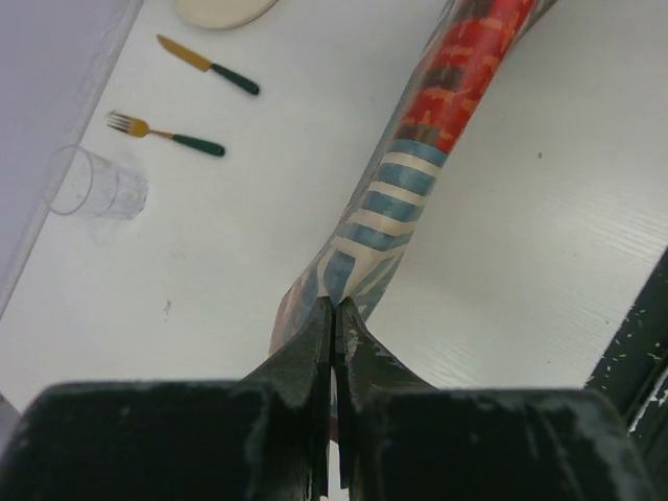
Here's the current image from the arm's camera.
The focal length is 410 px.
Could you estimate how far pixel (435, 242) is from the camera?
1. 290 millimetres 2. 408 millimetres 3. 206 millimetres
2
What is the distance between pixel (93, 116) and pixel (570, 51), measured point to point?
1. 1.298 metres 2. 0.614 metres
2
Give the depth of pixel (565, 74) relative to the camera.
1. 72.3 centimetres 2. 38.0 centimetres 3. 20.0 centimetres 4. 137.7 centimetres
2
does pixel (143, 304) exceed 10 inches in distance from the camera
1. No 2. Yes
2
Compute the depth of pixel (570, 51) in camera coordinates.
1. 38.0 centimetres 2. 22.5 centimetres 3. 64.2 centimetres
1
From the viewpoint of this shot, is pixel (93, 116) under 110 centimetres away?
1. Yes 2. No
1
